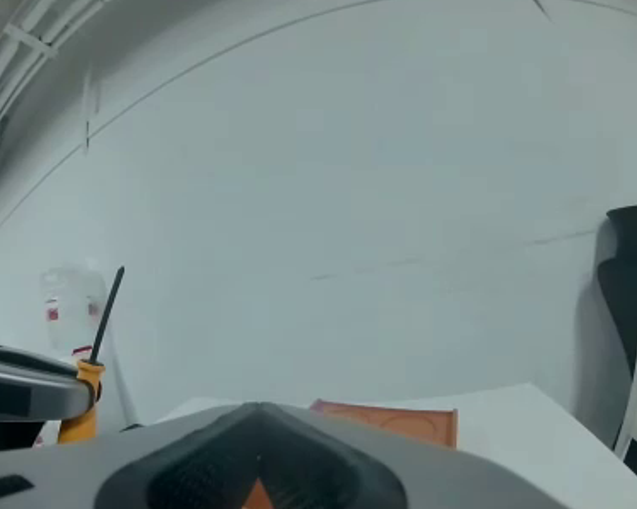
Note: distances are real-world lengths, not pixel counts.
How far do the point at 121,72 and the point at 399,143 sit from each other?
1.567 m

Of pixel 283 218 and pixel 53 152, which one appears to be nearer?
pixel 283 218

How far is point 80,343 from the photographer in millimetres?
849

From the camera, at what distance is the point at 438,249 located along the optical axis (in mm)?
778

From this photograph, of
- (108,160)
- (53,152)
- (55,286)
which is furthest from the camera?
(53,152)

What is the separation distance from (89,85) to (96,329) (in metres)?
1.537

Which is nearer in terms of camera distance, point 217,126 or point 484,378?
point 484,378

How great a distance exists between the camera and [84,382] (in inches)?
4.51

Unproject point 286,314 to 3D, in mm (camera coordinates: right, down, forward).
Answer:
(-103, 200, 843)

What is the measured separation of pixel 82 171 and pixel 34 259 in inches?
32.76

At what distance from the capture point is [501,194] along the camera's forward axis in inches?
29.53

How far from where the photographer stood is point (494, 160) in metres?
0.756

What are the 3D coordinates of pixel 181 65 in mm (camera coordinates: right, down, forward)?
(-613, -931, 977)

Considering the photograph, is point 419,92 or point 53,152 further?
point 53,152

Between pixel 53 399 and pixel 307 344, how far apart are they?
777 millimetres

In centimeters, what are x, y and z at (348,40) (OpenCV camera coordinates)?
(14.5, -82.1, 85.3)

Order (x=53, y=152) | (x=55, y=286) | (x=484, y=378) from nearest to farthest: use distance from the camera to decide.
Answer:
(x=484, y=378), (x=55, y=286), (x=53, y=152)

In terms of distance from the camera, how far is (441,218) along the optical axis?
781 millimetres

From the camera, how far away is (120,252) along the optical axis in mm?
985

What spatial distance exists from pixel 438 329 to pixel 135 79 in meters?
1.809

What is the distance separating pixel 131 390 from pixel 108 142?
4.342 feet

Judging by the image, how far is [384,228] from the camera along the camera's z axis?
2.653 ft

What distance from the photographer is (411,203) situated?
79.8cm
